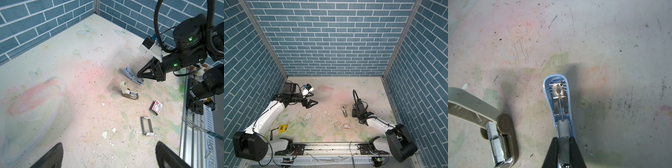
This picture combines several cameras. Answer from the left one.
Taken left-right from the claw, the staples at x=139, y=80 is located 14.1 centimetres right.
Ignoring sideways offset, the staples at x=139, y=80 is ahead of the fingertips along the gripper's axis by 33.2 centimetres.
